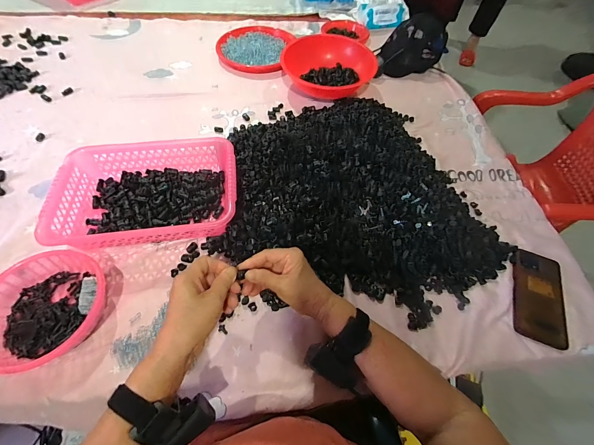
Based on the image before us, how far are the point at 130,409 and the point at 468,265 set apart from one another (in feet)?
1.704

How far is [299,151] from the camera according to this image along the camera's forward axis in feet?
1.850

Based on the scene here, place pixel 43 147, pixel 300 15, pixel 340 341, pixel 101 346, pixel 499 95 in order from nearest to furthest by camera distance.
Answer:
1. pixel 340 341
2. pixel 101 346
3. pixel 43 147
4. pixel 499 95
5. pixel 300 15

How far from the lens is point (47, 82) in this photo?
762 mm

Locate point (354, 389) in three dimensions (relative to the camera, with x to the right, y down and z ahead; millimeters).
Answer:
(78, 227, 380)

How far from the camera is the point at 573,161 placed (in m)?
0.836

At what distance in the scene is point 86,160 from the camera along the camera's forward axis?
0.541 meters

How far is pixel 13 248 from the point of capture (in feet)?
1.605

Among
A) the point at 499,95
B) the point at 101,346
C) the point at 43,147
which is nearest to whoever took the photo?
the point at 101,346

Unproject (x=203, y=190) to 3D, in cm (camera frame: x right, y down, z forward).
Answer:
(-18.6, -6.3, 55.6)

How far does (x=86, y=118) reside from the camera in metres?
0.691

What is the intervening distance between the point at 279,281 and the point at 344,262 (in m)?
0.159

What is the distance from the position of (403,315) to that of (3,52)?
4.252 ft

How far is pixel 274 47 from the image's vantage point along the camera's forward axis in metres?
0.862

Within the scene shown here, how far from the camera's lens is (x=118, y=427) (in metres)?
0.260

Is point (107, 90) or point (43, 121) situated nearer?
point (43, 121)

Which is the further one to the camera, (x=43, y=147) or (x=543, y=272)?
(x=43, y=147)

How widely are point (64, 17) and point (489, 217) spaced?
56.15 inches

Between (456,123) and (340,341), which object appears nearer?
(340,341)

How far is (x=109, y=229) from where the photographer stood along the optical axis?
50.9cm

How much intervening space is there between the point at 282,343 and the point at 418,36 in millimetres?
946

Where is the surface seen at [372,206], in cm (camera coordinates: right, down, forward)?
(15.0, -3.2, 55.5)

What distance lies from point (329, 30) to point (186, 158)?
78.2 cm
